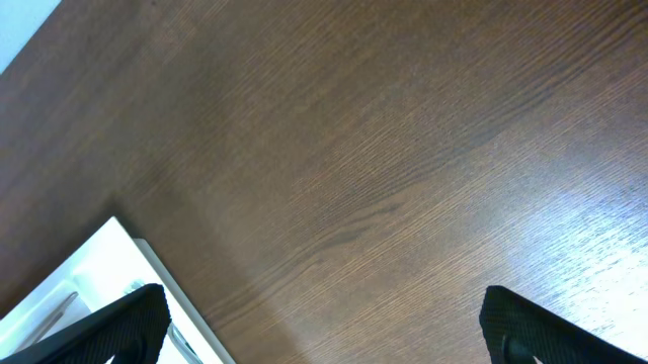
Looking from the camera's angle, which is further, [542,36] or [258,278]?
[258,278]

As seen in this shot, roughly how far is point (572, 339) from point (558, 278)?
0.30 meters

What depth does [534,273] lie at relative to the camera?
11.94 inches

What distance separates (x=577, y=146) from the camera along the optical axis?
287 millimetres

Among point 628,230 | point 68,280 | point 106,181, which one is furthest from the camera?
point 106,181

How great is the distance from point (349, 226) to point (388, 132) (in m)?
0.10

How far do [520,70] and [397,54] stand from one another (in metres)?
0.11

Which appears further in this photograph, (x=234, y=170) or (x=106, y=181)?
(x=106, y=181)

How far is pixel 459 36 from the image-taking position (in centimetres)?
29.9

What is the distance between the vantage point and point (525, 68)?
0.29 m

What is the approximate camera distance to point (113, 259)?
0.36m

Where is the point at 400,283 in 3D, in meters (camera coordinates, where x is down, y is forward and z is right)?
(0.103, 0.329, 0.080)

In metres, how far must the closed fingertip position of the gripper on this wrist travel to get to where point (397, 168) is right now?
0.24

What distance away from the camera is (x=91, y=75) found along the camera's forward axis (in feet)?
1.25

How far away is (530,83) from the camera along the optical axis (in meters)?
0.29

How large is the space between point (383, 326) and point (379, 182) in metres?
0.15

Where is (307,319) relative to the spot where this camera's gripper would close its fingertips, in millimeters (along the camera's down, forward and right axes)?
(114, 257, -15)

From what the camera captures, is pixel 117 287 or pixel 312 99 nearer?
pixel 312 99

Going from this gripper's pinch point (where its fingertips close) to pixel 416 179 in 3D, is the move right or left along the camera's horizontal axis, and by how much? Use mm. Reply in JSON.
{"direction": "right", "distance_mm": 92}

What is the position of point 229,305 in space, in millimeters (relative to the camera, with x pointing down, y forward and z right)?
(141, 369, -103)

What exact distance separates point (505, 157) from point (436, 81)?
0.09 m

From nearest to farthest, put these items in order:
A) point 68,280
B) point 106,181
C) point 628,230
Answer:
1. point 628,230
2. point 68,280
3. point 106,181

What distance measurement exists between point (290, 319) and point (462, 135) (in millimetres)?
259

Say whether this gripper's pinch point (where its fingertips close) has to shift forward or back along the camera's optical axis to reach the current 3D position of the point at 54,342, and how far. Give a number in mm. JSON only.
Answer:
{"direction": "back", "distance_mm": 33}

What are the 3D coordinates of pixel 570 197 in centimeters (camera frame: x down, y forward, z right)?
(1.5, 29.2, 22.4)

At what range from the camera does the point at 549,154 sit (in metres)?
0.29

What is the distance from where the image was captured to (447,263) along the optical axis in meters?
0.32
